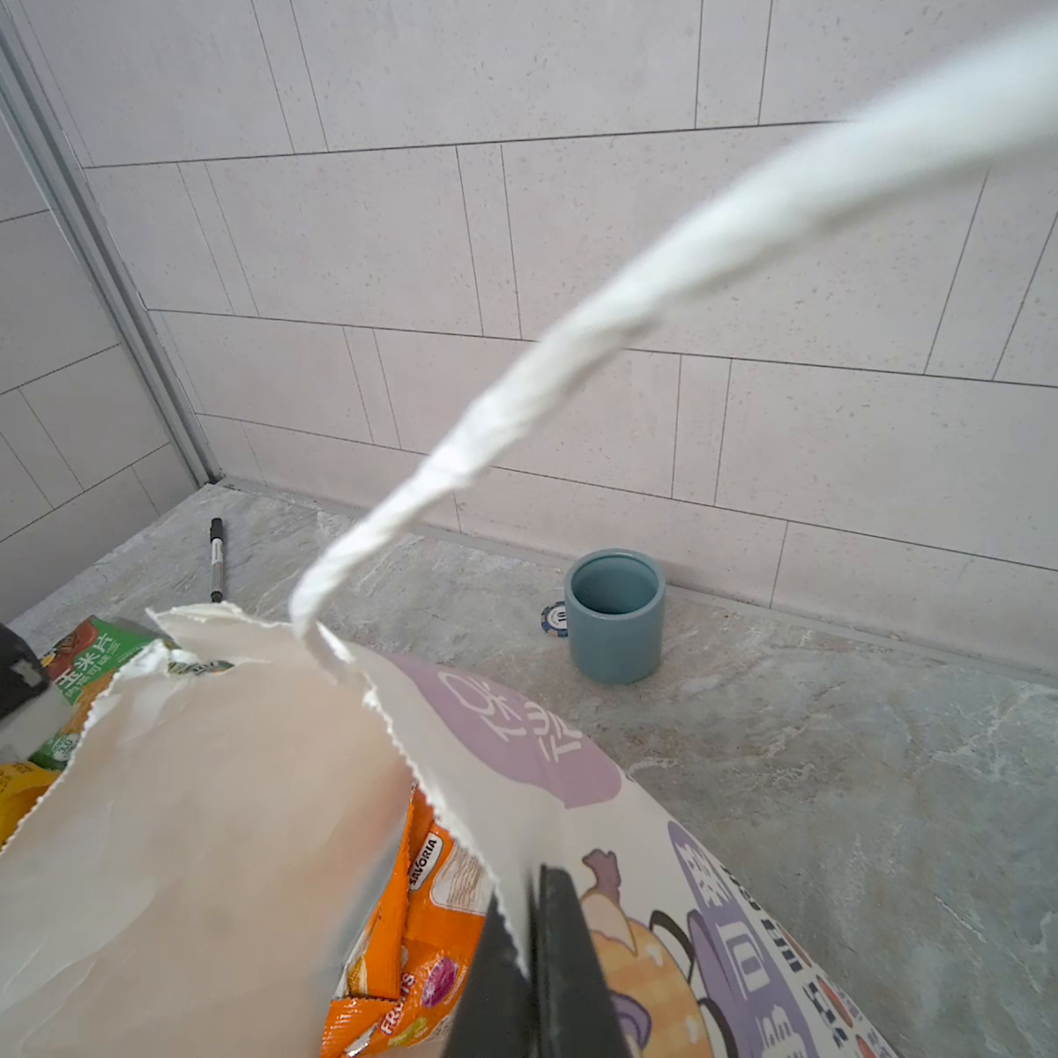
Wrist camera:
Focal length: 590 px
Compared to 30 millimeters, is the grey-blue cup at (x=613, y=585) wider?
Yes
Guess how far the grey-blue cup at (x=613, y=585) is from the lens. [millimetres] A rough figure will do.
Approx. 481 millimeters
